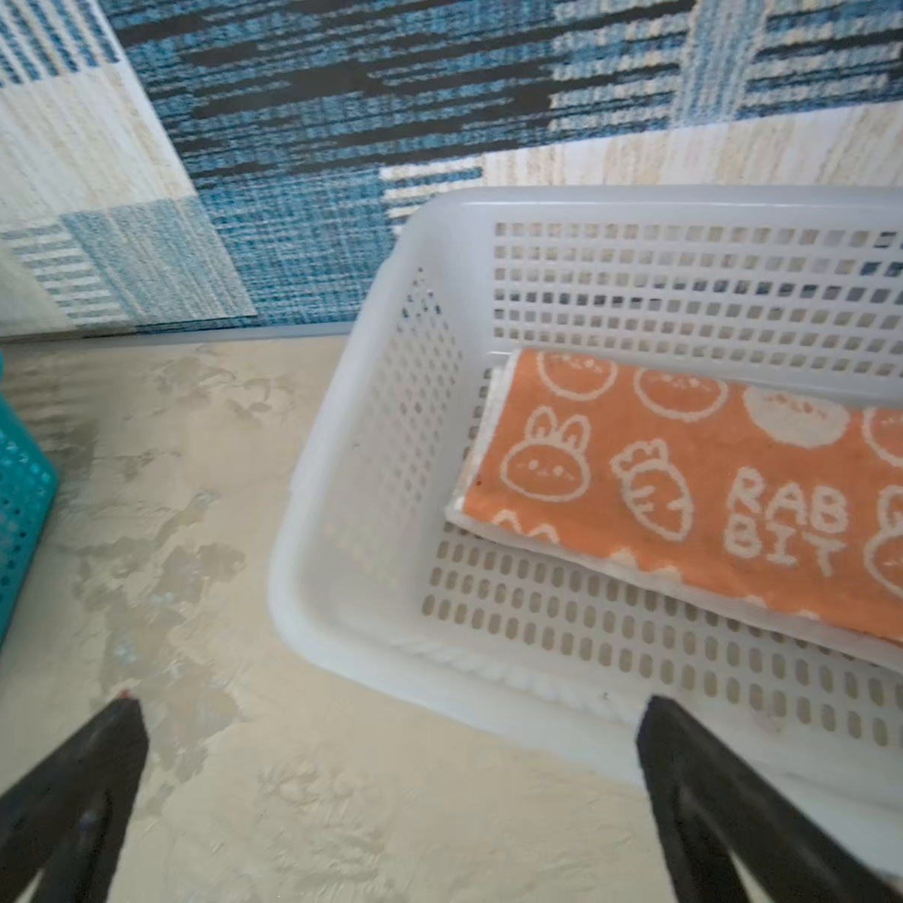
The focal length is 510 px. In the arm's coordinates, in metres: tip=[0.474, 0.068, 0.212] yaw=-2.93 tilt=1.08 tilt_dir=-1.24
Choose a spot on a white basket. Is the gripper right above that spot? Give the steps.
White basket: pixel (343, 468)
Spot straight below the gripper: (473, 786)
Error right in the image ≈ -0.042 m
Error up in the image ≈ 0.115 m
Image right, in the arm's axes = (cos(yaw), sin(yaw)) = (cos(-2.93), sin(-2.93)) = (-0.978, -0.210)
Image up, in the arm's axes = (-sin(yaw), cos(yaw)) = (0.210, -0.978)
Move = error right × image right + error up × image up = -0.042 × (-0.978, -0.210) + 0.115 × (0.210, -0.978) = (0.065, -0.104) m
New position = tip + move = (0.474, 0.068) + (0.065, -0.104) = (0.539, -0.036) m
Length of the move = √(0.065² + (-0.104)²) = 0.123 m
Lined up (within 0.02 m)? 0.123 ≥ 0.02, so no
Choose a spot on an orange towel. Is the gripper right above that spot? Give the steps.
Orange towel: pixel (776, 509)
Spot straight below the gripper: (473, 786)
Error right in the image ≈ 0.169 m
Error up in the image ≈ 0.111 m
Image right, in the arm's axes = (cos(yaw), sin(yaw)) = (cos(-2.93), sin(-2.93)) = (-0.978, -0.210)
Image up, in the arm's axes = (-sin(yaw), cos(yaw)) = (0.210, -0.978)
Move = error right × image right + error up × image up = 0.169 × (-0.978, -0.210) + 0.111 × (0.210, -0.978) = (-0.142, -0.144) m
New position = tip + move = (0.474, 0.068) + (-0.142, -0.144) = (0.332, -0.076) m
Length of the move = √((-0.142)² + (-0.144)²) = 0.202 m
Lined up (within 0.02 m)? 0.202 ≥ 0.02, so no
